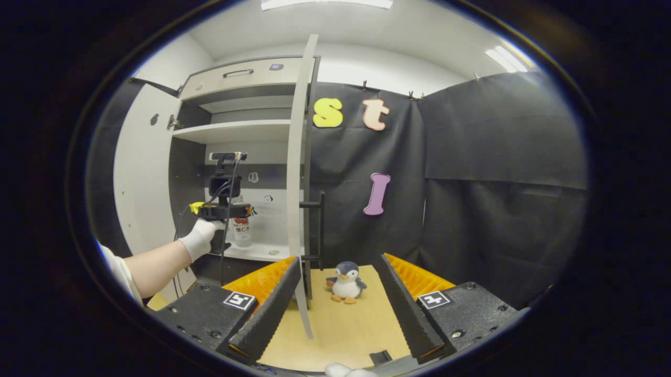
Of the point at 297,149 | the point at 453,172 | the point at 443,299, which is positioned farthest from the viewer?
the point at 453,172

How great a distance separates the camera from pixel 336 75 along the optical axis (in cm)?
89.1

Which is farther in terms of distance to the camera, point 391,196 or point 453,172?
point 391,196

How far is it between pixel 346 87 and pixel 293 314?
4.800ft

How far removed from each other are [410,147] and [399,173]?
0.212 m

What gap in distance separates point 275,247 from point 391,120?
3.423ft

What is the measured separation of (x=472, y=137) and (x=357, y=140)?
0.690 m

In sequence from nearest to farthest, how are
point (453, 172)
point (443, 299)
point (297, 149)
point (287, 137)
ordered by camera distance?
point (443, 299)
point (297, 149)
point (287, 137)
point (453, 172)

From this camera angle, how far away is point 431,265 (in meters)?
0.942

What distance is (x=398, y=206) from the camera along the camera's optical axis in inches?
40.04

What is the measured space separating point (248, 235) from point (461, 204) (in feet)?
3.569

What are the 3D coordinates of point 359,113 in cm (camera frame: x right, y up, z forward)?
(14.7, 55.6, 93.6)

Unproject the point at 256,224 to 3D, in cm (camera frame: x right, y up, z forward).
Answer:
(-33.8, -15.7, 64.2)

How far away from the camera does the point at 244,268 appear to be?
62.6cm

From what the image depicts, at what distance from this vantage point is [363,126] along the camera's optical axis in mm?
946

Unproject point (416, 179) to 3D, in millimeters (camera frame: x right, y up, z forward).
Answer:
(521, 92, 989)

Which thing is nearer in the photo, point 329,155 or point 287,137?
point 287,137

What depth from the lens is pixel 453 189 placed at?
2.682 feet

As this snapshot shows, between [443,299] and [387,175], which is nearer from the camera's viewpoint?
[443,299]

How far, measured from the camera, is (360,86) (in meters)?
0.908

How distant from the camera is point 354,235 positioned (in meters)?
1.023

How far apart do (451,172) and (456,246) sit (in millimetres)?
523

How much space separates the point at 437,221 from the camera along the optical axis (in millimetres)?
923
